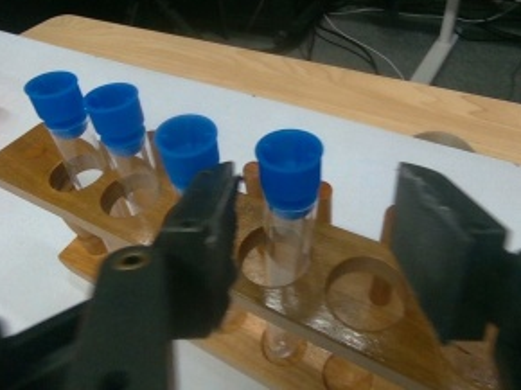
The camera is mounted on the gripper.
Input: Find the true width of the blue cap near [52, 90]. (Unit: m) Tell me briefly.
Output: In reality, the blue cap near [52, 90] is 0.016 meters wide.
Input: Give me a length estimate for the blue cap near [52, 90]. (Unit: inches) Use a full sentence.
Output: Measured end to end, the blue cap near [52, 90] is approximately 0.9 inches.
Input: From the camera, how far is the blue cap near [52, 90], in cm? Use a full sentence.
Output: The camera sees the blue cap near [52, 90] at a depth of 12.8 centimeters.
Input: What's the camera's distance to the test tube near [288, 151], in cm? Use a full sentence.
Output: In this image, the depth of the test tube near [288, 151] is roughly 9.6 centimeters.
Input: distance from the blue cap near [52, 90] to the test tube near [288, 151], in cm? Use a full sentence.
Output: The Euclidean distance from the blue cap near [52, 90] to the test tube near [288, 151] measures 8.6 centimeters.
